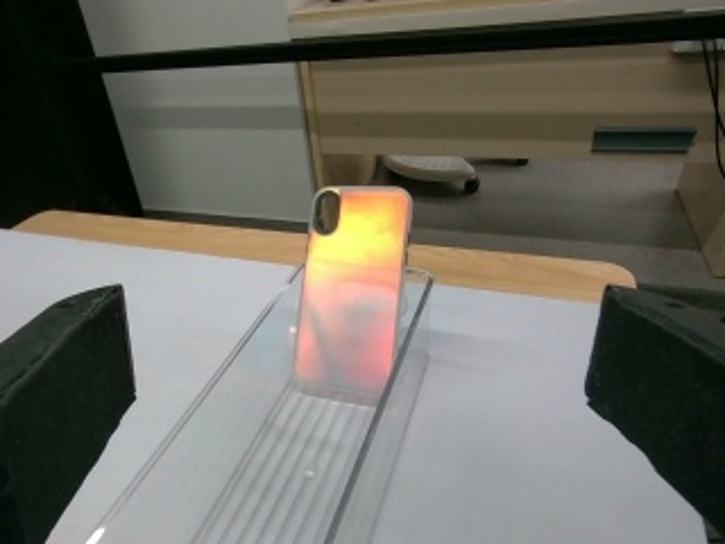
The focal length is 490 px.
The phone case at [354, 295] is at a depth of 34 cm.
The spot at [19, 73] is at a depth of 134 cm.
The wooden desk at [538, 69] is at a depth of 126 cm.
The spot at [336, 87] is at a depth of 144 cm.
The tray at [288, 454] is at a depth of 31 cm.
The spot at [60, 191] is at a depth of 154 cm.
